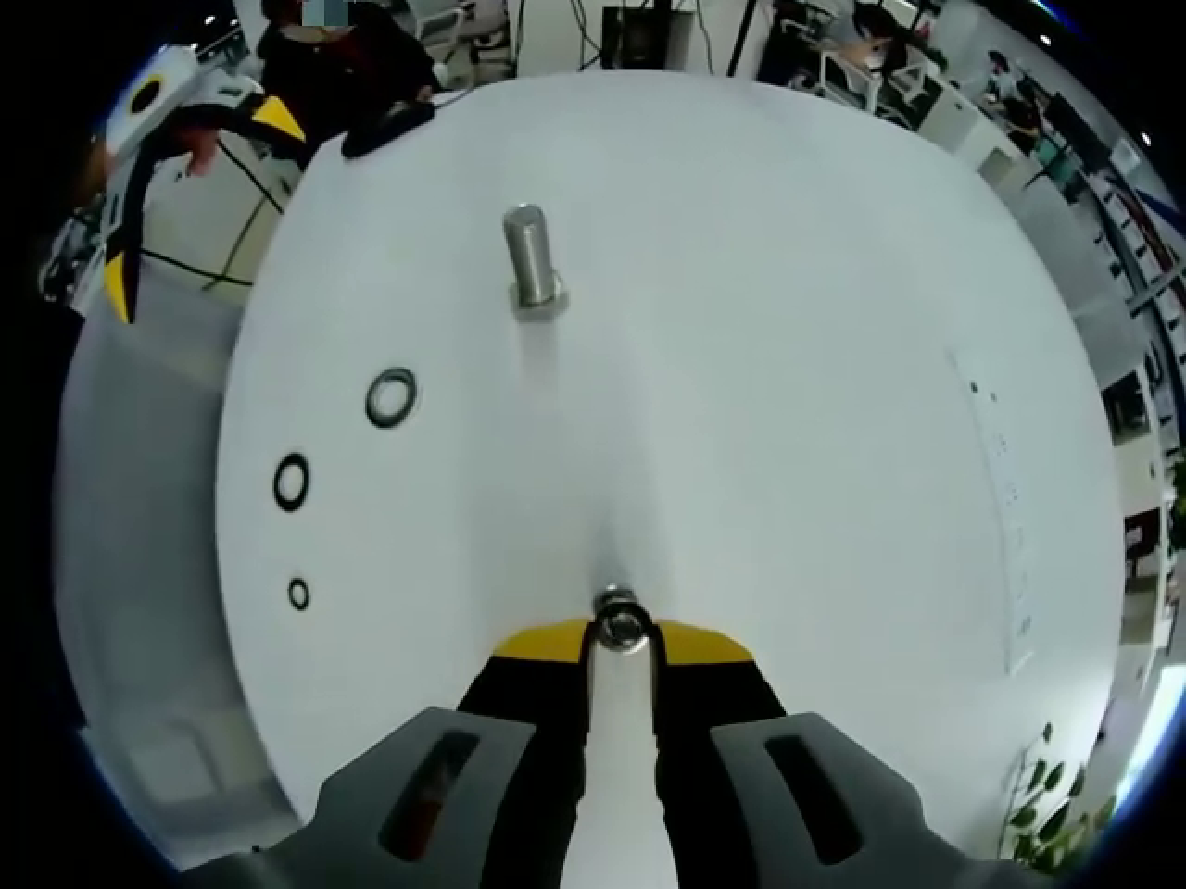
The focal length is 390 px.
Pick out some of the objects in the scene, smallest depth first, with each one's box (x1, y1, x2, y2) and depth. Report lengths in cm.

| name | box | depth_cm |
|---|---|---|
| black rubber ring | [287, 578, 311, 611] | 16.2 |
| silver metal bolt | [502, 204, 565, 317] | 18.4 |

